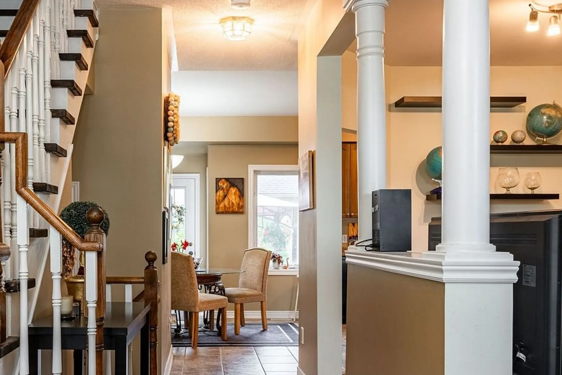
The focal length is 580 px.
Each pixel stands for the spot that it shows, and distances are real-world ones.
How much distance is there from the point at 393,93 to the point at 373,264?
3390 mm

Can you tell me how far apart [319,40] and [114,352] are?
8.11ft

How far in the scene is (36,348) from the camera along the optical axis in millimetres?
2078

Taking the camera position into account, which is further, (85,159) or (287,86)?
(287,86)

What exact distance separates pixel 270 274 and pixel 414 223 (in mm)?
3098

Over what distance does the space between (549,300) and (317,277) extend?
2.34 metres

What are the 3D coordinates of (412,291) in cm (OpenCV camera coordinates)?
(48, 38, 219)

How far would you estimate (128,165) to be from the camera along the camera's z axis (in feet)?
14.1

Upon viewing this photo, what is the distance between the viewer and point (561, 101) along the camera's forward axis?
19.4ft

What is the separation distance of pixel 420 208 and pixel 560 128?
4.74 feet

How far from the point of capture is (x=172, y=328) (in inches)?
274

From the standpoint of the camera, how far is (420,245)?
569cm

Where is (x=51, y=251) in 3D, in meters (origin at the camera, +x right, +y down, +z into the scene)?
(-0.82, 0.23, 2.01)

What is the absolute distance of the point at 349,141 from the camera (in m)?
6.78

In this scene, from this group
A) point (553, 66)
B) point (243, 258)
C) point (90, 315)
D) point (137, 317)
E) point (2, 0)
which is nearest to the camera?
point (90, 315)

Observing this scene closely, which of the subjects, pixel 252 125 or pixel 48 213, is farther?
pixel 252 125

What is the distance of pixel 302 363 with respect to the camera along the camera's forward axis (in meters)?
4.57

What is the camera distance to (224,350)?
590cm

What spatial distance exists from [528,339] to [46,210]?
1642 millimetres

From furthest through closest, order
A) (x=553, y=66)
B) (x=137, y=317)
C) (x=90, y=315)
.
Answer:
(x=553, y=66) → (x=137, y=317) → (x=90, y=315)

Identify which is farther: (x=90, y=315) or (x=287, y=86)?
(x=287, y=86)

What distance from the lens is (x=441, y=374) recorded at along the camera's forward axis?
1896 mm

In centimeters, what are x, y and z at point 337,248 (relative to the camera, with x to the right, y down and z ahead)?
(37, 42, 401)
